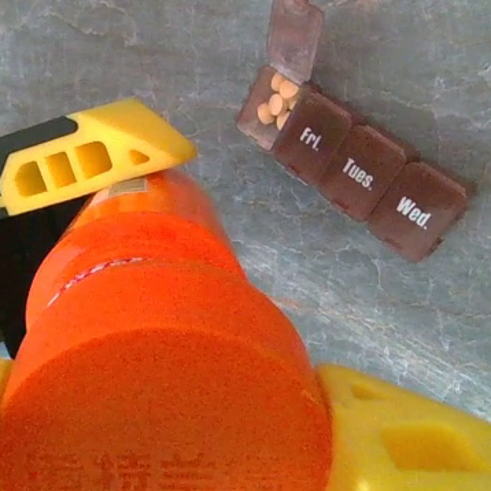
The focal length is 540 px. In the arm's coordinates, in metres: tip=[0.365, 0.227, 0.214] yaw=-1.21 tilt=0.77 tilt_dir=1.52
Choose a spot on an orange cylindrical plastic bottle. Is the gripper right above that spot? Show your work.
Orange cylindrical plastic bottle: at (163, 402)
Spot straight below the gripper: (451, 225)
Error right in the picture ≈ 0.014 m (as if seen from straight overhead; perspective puts the point's pixel left of the landing spot)
Error up in the picture ≈ 0.012 m (as if seen from straight overhead; perspective puts the point's pixel below the landing spot)
Picture right, in the arm's axes = (cos(yaw), sin(yaw)) = (cos(-1.21), sin(-1.21)) = (0.353, -0.936)
Picture up, in the arm's axes = (-sin(yaw), cos(yaw)) = (0.936, 0.353)
Move = error right · picture right + error up · picture up = 0.014 · (0.353, -0.936) + 0.012 · (0.936, 0.353) = (0.016, -0.009) m
Target = tip + move = (0.365, 0.227) + (0.016, -0.009) = (0.381, 0.218) m
Length of the move = √(0.016² + (-0.009)²) = 0.018 m
Lined up (within 0.02 m)? 0.018 < 0.02, so yes
